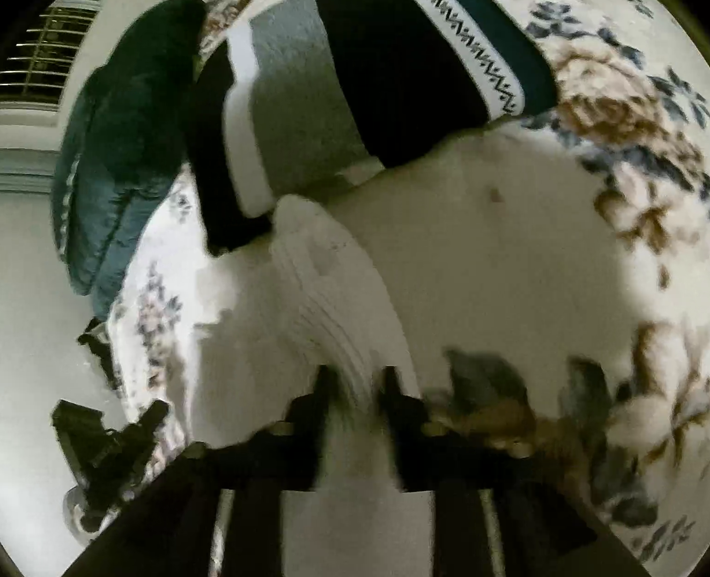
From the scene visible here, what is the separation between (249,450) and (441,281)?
119mm

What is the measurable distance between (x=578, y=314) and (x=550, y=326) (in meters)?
0.02

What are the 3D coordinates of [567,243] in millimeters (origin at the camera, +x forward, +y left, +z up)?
(110, -105, 24)

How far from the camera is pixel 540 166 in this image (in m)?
0.12

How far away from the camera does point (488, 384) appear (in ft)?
0.43

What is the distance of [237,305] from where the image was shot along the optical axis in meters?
0.23

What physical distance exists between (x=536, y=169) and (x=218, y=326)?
0.917ft

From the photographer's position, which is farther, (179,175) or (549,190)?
(179,175)

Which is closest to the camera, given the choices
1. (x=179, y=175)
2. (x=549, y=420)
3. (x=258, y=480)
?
(x=258, y=480)

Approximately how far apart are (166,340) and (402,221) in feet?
1.16

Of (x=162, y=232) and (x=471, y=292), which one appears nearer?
(x=471, y=292)

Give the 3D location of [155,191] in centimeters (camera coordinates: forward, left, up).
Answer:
(32.2, 28.7, 14.6)

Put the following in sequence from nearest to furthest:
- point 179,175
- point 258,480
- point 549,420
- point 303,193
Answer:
point 258,480, point 549,420, point 303,193, point 179,175

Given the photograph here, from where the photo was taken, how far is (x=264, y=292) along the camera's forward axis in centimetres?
21.4

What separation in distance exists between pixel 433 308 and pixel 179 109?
43.3 centimetres

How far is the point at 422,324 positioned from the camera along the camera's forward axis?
15.0 centimetres

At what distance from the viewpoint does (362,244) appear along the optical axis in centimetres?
17.0

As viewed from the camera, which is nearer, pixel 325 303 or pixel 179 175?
pixel 325 303

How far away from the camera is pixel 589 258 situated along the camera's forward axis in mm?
104

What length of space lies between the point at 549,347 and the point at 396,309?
8.7 centimetres

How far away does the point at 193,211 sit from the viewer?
28.8 cm

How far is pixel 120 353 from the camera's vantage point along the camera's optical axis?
52.5cm

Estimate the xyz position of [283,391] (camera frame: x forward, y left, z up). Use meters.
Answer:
(0.193, 0.052, -0.075)
